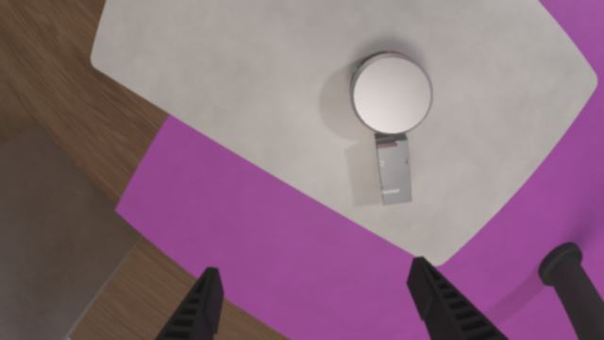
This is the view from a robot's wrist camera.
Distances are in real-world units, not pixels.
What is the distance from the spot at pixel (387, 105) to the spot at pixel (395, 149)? About 0.050 meters
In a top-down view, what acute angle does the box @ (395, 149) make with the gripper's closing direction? About 78 degrees
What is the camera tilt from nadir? About 29 degrees
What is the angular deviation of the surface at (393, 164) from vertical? About 90 degrees
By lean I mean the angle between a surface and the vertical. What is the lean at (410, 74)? About 90 degrees
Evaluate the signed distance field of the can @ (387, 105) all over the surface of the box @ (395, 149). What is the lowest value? About 0.006 meters
